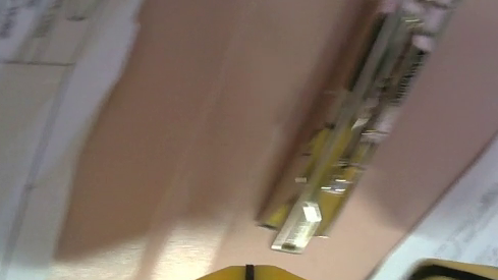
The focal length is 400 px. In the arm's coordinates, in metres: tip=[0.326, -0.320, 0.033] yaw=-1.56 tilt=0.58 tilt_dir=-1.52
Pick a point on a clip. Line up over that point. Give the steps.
Clip: at (368, 99)
Going straight down, the gripper lands at: (217, 224)
Gap right in the image: about 0.045 m
Gap up in the image: about 0.029 m
Image right, in the arm's axes = (cos(yaw), sin(yaw)) = (cos(-1.56), sin(-1.56)) = (0.011, -1.000)
Image up, in the arm's axes = (-sin(yaw), cos(yaw)) = (1.000, 0.011)
Move = gap right * image right + gap up * image up = 0.045 * (0.011, -1.000) + 0.029 * (1.000, 0.011) = (0.029, -0.045) m
Goal = tip + move = (0.326, -0.320) + (0.029, -0.045) = (0.355, -0.365) m
Length of the move = sqrt(0.029^2 + (-0.045)^2) = 0.054 m
Lined up already (within 0.02 m)? 0.054 >= 0.02, so no
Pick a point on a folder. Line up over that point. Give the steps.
Folder: at (226, 77)
Going straight down, the gripper lands at: (217, 224)
Gap right in the image: about 0.003 m
Gap up in the image: about 0.041 m
Image right, in the arm's axes = (cos(yaw), sin(yaw)) = (cos(-1.56), sin(-1.56)) = (0.011, -1.000)
Image up, in the arm's axes = (-sin(yaw), cos(yaw)) = (1.000, 0.011)
Move = gap right * image right + gap up * image up = 0.003 * (0.011, -1.000) + 0.041 * (1.000, 0.011) = (0.041, -0.003) m
Goal = tip + move = (0.326, -0.320) + (0.041, -0.003) = (0.367, -0.323) m
Length of the move = sqrt(0.041^2 + (-0.003)^2) = 0.041 m
Lined up already (within 0.02 m)? 0.041 >= 0.02, so no
